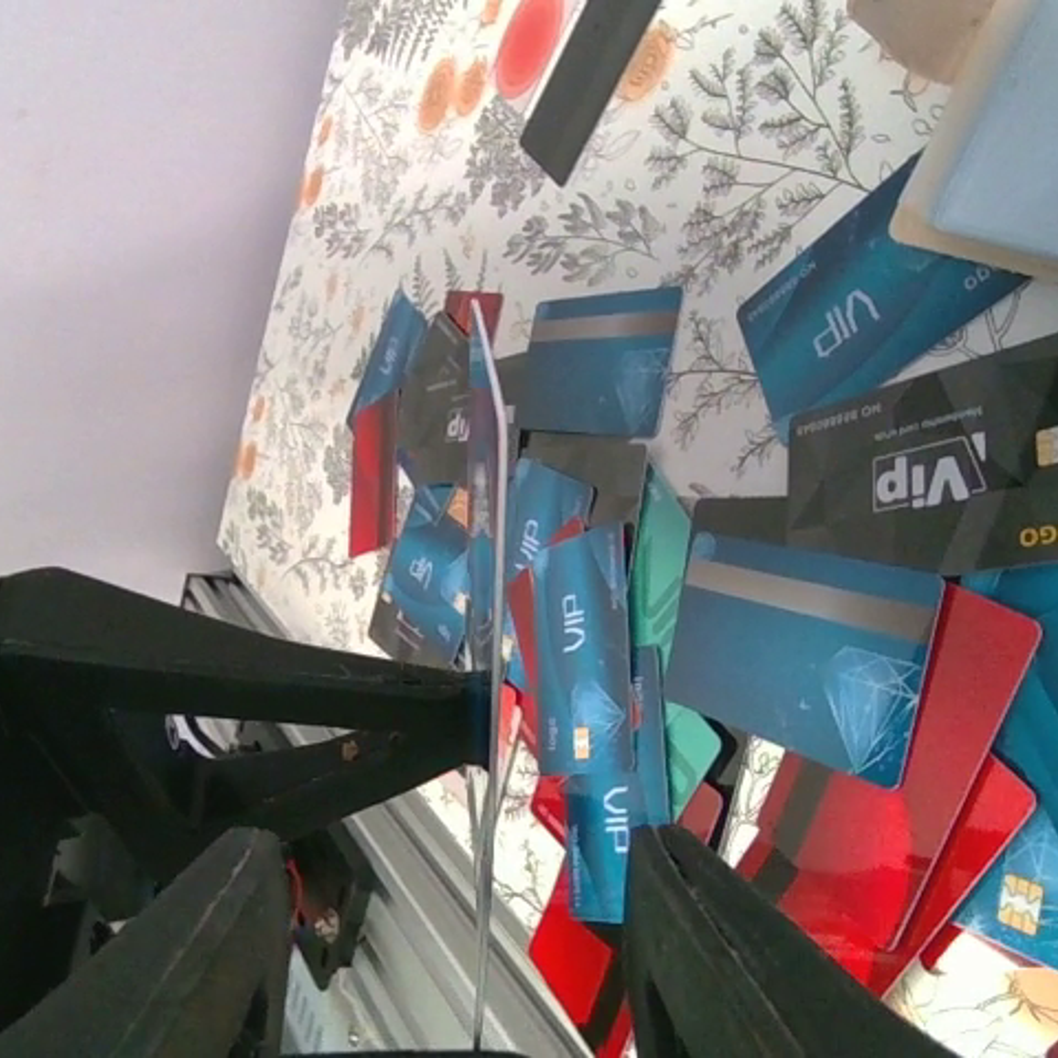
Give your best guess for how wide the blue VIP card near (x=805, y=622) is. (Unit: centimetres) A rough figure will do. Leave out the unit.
5
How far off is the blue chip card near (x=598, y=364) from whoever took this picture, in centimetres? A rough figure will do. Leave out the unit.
36
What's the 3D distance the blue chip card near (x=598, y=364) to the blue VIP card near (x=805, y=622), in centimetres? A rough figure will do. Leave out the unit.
14
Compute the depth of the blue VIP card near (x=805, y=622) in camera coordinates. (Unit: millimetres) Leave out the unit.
260
